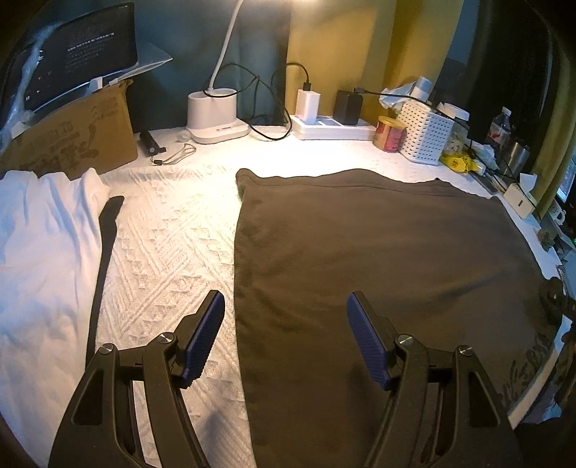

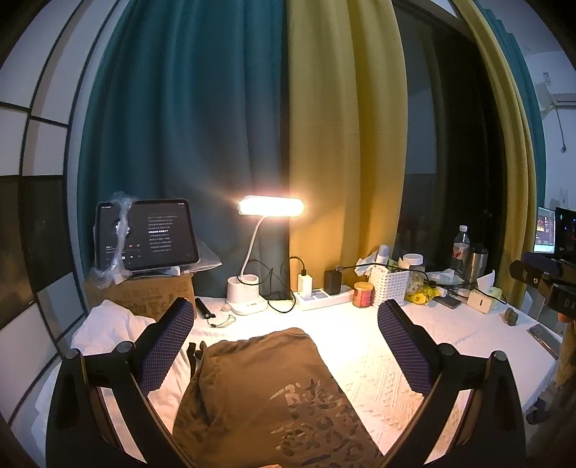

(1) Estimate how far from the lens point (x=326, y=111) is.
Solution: Close to 19 inches.
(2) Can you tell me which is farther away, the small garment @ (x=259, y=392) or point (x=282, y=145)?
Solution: I'd go with point (x=282, y=145).
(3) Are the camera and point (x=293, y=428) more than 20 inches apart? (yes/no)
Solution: no
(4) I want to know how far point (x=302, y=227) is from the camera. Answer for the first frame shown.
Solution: Approximately 8 inches.
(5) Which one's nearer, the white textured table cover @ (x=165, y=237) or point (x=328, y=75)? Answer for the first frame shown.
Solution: The white textured table cover @ (x=165, y=237) is closest.
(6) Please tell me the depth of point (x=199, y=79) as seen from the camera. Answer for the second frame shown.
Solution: The depth is 17 inches.
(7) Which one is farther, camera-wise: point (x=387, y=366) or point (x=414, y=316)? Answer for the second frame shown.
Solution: Point (x=414, y=316) is deeper.
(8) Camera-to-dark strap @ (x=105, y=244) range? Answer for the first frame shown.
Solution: 6 inches or so.
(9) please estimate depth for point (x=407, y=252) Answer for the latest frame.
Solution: 37 inches.
